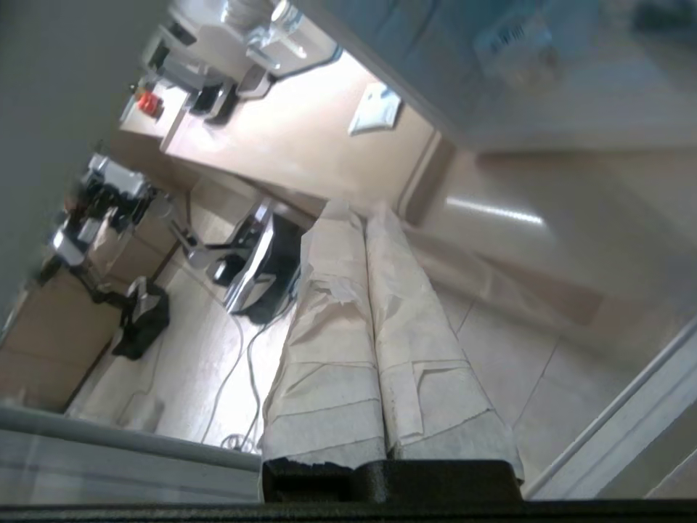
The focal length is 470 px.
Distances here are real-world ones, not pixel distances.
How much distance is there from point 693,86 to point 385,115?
18.78 inches

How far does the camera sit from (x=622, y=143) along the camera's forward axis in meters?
0.420

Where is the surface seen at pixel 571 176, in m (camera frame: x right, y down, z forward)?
(0.218, -0.084, 0.477)

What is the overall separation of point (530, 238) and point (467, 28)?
23.4 centimetres

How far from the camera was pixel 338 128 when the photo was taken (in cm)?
90.9

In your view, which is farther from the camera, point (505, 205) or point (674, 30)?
point (505, 205)

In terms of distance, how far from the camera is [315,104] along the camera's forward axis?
3.434 feet

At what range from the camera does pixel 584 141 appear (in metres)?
0.443

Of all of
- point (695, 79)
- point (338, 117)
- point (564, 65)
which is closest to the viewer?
point (695, 79)

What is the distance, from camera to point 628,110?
1.318 feet

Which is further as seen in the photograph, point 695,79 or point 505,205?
point 505,205

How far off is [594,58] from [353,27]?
0.224 meters

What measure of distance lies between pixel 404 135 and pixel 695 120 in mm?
420

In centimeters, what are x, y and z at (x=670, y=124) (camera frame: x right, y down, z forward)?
(24.6, -10.5, 37.5)

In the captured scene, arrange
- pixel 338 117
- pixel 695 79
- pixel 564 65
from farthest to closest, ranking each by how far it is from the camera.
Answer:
pixel 338 117 → pixel 564 65 → pixel 695 79

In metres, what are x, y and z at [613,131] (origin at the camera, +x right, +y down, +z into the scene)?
(0.224, -0.110, 0.412)

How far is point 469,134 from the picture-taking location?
54.0cm

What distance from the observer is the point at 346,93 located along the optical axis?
94.4cm

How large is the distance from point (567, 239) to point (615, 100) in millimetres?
126

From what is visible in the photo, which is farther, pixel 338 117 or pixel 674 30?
pixel 338 117

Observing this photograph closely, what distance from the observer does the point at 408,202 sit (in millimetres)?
621

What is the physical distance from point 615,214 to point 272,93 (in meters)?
1.073

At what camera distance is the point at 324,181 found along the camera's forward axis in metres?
0.872
